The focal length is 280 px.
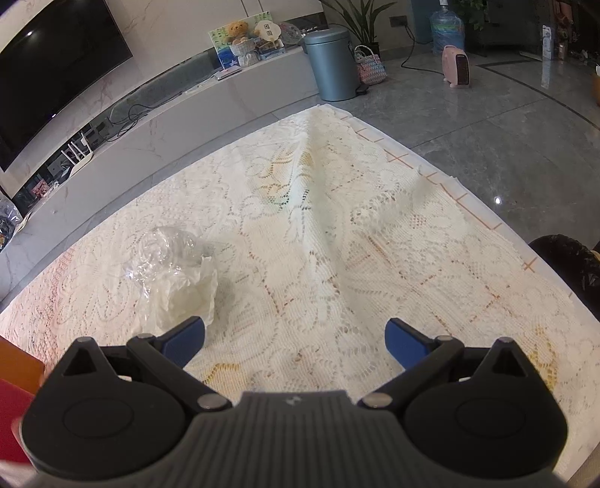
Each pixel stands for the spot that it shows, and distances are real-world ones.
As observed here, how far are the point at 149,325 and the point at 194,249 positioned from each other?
76 mm

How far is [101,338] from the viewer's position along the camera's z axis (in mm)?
251

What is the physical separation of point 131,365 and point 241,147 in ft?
1.240

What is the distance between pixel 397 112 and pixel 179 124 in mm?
1103

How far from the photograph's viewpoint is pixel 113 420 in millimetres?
45

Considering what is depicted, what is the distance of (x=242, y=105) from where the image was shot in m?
1.356

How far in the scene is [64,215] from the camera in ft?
4.255

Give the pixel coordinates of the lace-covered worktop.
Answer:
(337, 243)

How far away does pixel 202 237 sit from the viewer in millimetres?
297

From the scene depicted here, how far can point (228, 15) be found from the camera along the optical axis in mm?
1139

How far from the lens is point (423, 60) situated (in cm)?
153.9

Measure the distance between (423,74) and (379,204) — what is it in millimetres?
1727

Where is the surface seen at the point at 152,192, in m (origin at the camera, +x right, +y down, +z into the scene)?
(-0.235, -0.098, 0.409)

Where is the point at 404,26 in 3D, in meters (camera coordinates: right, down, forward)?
(0.805, -1.697, 1.478)

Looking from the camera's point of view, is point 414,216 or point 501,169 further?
point 501,169

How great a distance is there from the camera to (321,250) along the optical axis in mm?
209

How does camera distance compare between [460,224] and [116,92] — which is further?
[116,92]

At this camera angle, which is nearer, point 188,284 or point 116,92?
point 188,284
